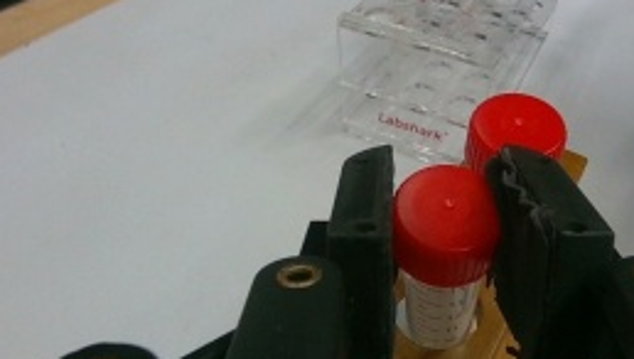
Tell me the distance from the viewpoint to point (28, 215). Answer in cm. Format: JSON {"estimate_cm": 28.2}
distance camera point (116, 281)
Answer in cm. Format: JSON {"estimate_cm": 25.1}
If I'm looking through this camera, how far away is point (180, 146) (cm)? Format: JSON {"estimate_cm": 31.0}
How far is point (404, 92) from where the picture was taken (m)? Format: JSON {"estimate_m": 0.279}
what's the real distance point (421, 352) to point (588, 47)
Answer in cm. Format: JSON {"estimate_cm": 31.6}
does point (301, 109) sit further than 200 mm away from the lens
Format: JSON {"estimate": true}
